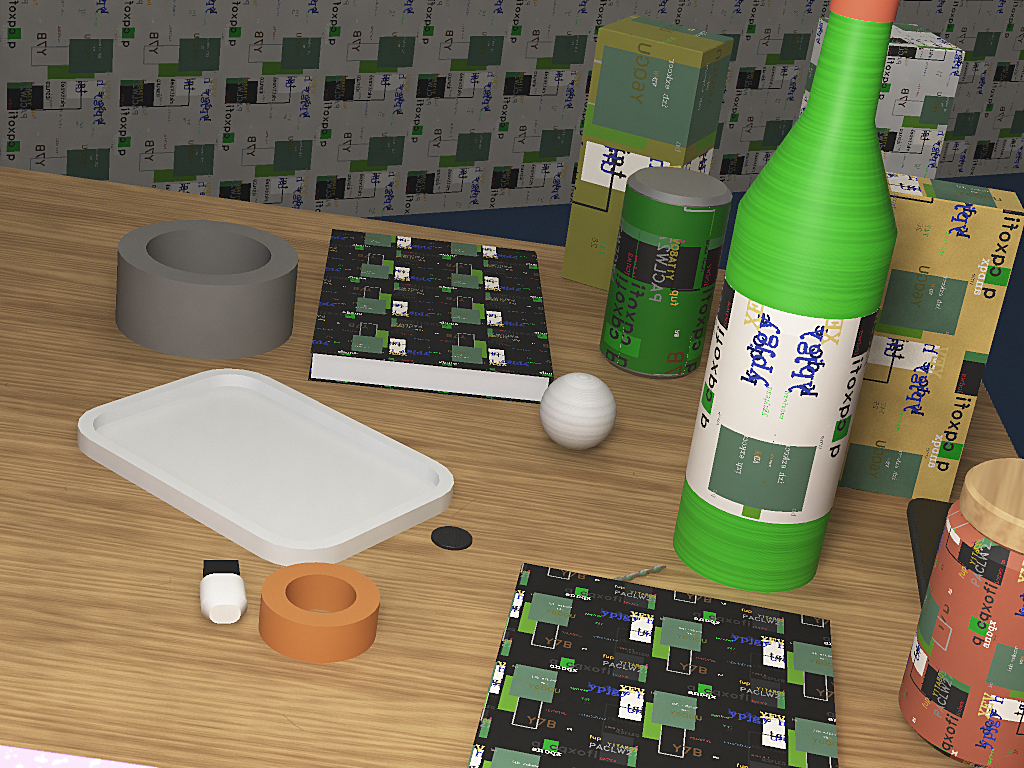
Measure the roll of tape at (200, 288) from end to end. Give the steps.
Actual span ≈ 10.5 cm
Edges: (117, 283), (294, 295)
Span in pixels = √((294 - 117)² + (295 - 283)²) = 177 px
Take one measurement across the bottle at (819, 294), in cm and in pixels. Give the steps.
Actual span ≈ 7.4 cm
Edges: (724, 275), (879, 306)
Span in pixels = √((879 - 724)² + (306 - 275)²) = 158 px
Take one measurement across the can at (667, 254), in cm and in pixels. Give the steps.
Actual span ≈ 13.2 cm
Edges: (648, 377), (682, 169)
Span in pixels = √((682 - 648)² + (377 - 169)²) = 211 px
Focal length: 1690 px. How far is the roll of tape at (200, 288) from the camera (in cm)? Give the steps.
Depth = focal length · actual span / span in pixels = 1690 · 10.5 / 177 = 100.3 cm
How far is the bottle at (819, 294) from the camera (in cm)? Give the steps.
Depth = focal length · actual span / span in pixels = 1690 · 7.4 / 158 = 79.2 cm
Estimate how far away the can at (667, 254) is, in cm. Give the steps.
Depth = focal length · actual span / span in pixels = 1690 · 13.2 / 211 = 105.7 cm
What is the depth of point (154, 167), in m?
3.729
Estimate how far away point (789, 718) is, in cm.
72.9
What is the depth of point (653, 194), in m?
1.021
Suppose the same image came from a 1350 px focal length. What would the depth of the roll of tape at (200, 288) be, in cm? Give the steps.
Depth = focal length · actual span / span in pixels = 1350 · 10.5 / 177 = 80.1 cm
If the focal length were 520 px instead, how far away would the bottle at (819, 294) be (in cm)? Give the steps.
Depth = focal length · actual span / span in pixels = 520 · 7.4 / 158 = 24.4 cm
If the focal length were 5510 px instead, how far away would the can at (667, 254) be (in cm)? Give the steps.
Depth = focal length · actual span / span in pixels = 5510 · 13.2 / 211 = 344.7 cm
